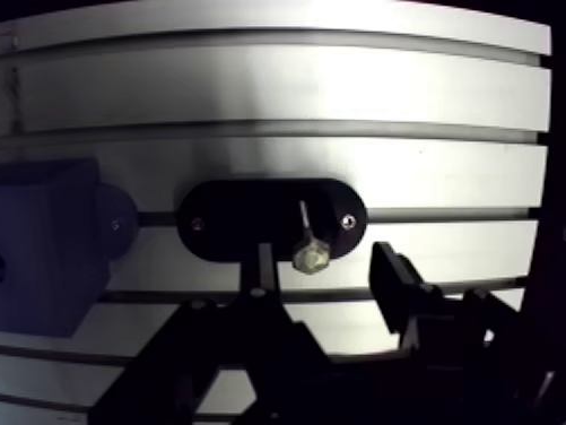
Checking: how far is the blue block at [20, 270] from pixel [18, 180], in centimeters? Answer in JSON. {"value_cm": 4.2}
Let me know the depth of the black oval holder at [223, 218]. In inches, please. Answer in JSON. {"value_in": 9.0}
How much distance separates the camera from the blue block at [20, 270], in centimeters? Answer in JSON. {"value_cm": 16.8}
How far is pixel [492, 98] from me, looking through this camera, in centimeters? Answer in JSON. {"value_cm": 23.2}
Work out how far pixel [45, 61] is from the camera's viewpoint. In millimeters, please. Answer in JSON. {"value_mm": 208}
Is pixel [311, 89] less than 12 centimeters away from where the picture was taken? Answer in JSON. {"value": false}
